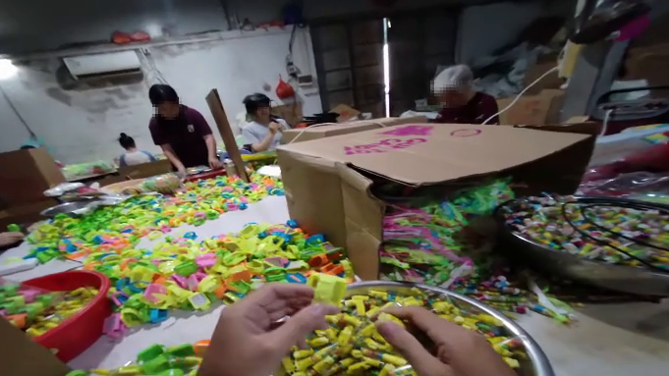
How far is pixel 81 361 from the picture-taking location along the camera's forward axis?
442mm

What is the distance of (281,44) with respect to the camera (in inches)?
202.75

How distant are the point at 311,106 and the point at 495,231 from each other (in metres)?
5.451

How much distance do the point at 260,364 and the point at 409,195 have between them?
64.4 centimetres

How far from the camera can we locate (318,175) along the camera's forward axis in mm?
707

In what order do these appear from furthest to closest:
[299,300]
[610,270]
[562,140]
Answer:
[562,140] → [610,270] → [299,300]

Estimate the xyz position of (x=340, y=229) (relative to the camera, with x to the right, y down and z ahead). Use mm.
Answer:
(13, 133, 732)

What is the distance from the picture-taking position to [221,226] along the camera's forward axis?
1.201m

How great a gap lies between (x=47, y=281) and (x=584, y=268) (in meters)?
1.124

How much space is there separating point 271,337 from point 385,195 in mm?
577

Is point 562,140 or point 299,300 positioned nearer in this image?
point 299,300

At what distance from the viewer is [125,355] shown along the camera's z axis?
1.525ft

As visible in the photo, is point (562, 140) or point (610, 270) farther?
point (562, 140)

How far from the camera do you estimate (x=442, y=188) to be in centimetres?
82.6

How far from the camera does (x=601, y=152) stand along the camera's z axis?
107.1 centimetres

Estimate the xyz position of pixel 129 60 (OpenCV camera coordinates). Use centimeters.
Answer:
(-255.3, -205.3, 401.2)

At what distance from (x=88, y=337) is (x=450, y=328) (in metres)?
0.702

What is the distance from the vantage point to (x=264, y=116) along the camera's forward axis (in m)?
2.758

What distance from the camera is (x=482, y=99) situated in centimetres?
206.6

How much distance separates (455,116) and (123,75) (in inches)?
167.51

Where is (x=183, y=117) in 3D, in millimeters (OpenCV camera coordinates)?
(-1063, -642, 2200)

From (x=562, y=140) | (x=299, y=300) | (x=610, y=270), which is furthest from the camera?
(x=562, y=140)
